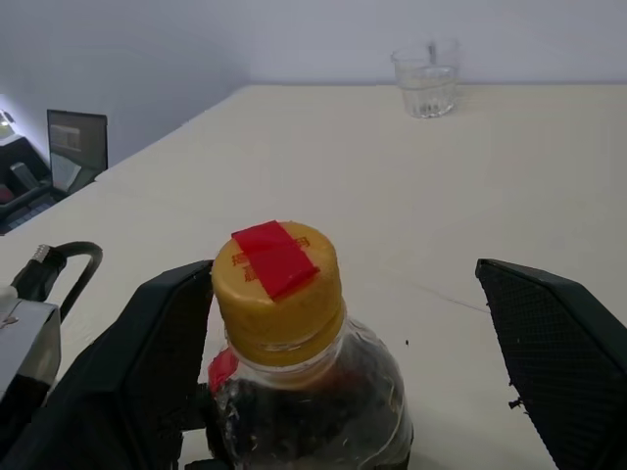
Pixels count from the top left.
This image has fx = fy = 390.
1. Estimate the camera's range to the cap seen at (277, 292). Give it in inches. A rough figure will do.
~3 inches
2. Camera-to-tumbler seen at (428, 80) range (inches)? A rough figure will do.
~19 inches
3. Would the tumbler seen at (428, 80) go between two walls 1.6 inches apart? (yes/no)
no
